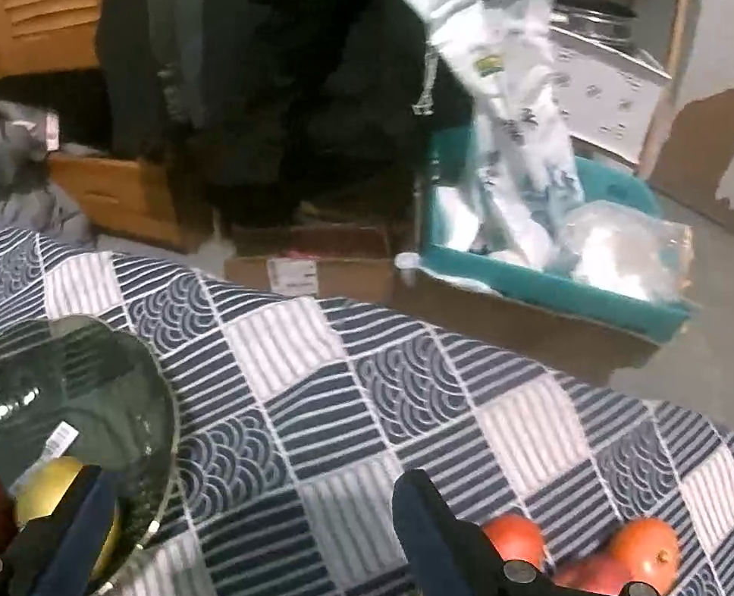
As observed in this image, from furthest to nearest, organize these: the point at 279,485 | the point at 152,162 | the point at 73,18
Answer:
the point at 152,162 > the point at 73,18 > the point at 279,485

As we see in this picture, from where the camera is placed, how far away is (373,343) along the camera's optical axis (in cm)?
35.6

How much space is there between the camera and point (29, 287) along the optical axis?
370 mm

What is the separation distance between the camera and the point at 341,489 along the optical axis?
0.927 feet

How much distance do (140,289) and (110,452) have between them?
15.2 cm

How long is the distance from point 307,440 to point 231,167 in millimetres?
400

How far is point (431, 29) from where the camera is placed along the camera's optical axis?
1.373ft

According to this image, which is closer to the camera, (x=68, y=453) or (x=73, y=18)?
(x=68, y=453)

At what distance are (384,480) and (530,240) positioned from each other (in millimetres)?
355

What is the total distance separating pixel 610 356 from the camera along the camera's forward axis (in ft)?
1.800

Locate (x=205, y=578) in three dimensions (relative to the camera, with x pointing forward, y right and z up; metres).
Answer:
(0.223, -0.087, -0.162)

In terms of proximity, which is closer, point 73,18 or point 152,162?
point 73,18

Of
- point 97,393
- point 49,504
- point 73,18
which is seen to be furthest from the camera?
point 73,18

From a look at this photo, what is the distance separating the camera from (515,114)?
46.8cm

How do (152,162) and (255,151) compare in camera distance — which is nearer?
(255,151)

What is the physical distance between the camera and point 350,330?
0.357m

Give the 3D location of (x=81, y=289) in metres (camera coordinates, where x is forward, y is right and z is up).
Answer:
(0.369, -0.256, 0.014)

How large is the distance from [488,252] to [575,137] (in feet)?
0.968

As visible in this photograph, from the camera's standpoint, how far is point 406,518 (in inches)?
3.91

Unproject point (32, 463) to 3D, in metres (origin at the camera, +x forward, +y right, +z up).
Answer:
(0.271, -0.249, -0.123)

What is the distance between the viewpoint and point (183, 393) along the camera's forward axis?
325 millimetres

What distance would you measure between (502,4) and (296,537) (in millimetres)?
565

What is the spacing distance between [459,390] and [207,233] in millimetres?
751
